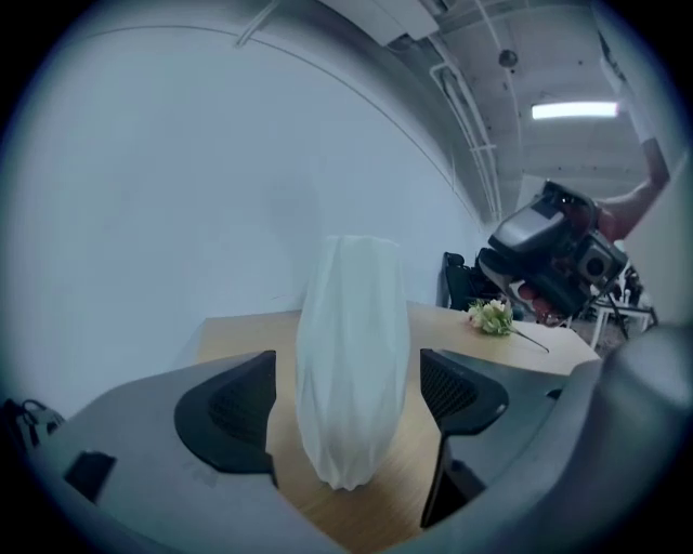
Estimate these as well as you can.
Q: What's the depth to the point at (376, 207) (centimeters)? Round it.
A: 90 cm
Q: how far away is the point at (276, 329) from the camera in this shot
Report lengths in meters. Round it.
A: 0.43 m
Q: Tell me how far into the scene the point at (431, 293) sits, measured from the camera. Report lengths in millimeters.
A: 1514 mm
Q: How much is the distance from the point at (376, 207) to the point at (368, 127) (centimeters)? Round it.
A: 54 cm
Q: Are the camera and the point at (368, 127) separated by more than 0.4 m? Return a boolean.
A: true
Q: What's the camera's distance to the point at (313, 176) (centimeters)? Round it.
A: 63 cm
